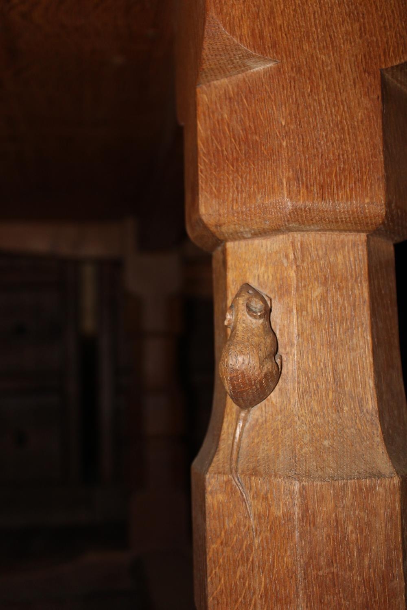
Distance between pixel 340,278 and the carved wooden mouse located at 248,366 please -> approx. 57 mm
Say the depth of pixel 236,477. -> approx. 394 mm
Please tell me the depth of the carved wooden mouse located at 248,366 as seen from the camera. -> approx. 388 mm
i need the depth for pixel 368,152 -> approx. 407 mm
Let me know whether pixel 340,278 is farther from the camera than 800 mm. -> no
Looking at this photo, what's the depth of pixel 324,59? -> approx. 406 mm
